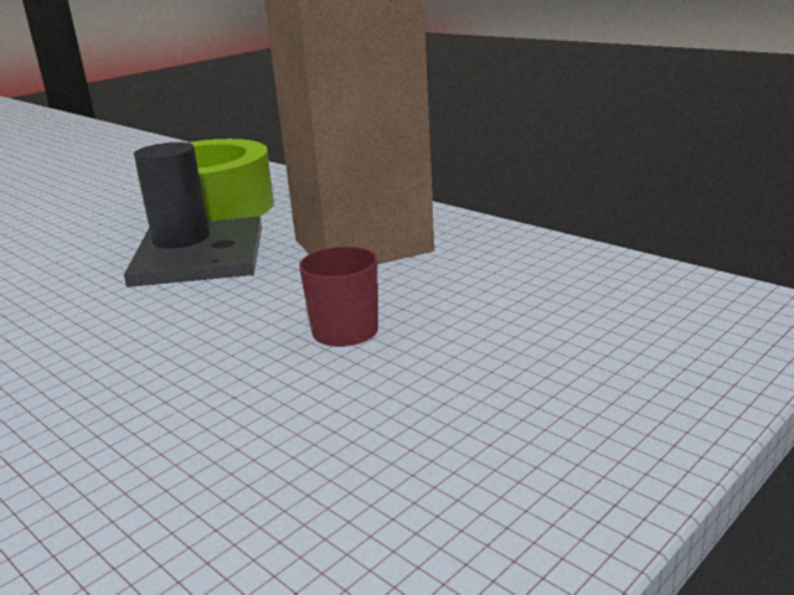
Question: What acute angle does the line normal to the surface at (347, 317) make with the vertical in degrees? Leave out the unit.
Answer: 86

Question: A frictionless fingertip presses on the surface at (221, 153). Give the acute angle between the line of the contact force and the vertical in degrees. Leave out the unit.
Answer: 90

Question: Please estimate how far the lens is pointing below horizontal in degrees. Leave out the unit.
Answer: 26

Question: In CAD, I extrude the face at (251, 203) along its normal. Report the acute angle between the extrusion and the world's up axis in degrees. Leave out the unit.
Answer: 90

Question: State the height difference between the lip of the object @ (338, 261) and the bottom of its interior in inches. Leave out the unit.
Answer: 1.7

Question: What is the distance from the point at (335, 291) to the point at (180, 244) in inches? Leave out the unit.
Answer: 7.8

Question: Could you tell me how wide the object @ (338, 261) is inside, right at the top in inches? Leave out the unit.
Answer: 1.7

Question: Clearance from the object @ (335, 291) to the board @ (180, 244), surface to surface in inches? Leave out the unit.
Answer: 3.7

